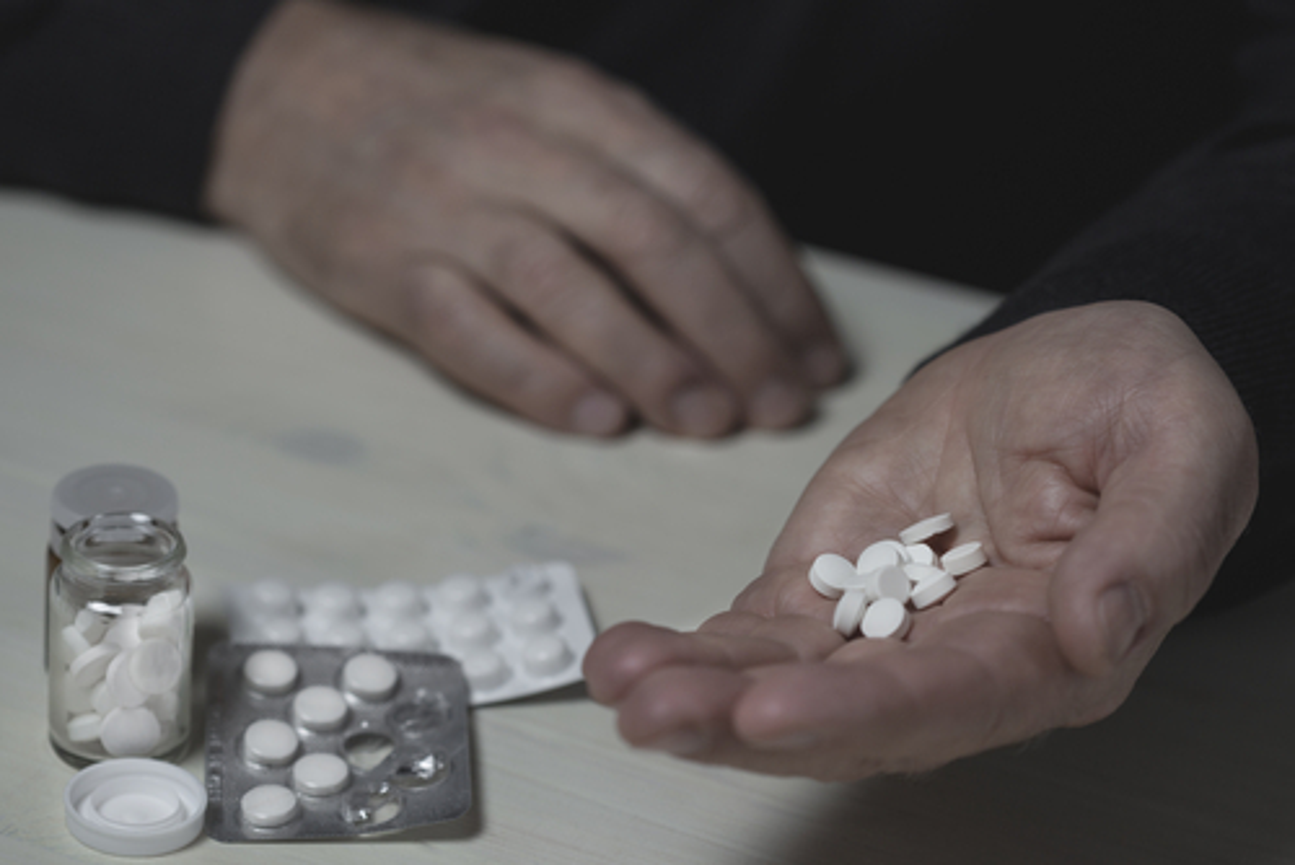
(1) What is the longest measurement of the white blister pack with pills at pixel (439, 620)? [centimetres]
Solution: 8.7 centimetres.
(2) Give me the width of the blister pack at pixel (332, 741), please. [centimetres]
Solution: 5.6 centimetres.
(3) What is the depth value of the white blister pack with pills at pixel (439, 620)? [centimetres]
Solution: 44.9 centimetres.
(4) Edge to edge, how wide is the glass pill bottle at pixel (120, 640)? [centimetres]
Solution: 3.0 centimetres.
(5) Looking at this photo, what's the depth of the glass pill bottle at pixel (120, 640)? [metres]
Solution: 0.389 metres.
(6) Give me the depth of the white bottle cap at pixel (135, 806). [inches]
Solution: 14.9 inches.
